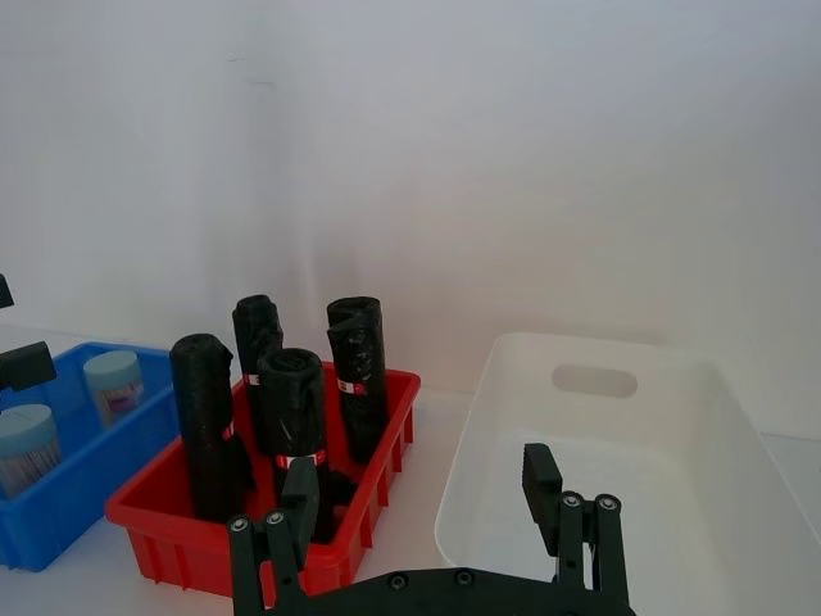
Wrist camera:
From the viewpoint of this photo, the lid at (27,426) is 41.2 cm away.
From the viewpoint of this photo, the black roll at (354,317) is 42.7 cm away.
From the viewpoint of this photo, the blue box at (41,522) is 37.0 cm away.
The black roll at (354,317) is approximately 4.1 cm in width.
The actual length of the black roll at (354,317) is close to 15.8 cm.
